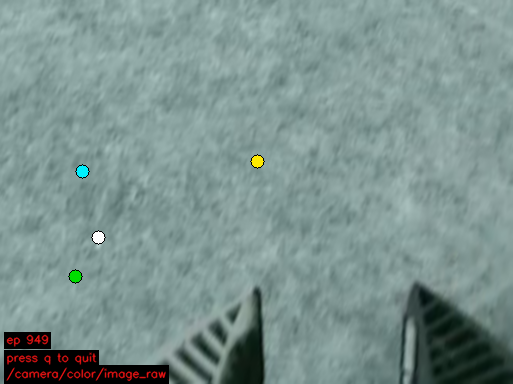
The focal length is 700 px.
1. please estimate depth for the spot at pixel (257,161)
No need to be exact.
Depth: 0.21 m.
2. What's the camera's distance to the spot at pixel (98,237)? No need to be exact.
Somewhere near 0.21 m.
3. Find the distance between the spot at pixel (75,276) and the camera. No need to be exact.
Roughly 0.20 m from the viewpoint.
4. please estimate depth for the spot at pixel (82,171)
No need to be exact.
0.22 m, roughly.
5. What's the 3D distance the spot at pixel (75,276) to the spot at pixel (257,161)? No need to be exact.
It comes to 0.06 m.
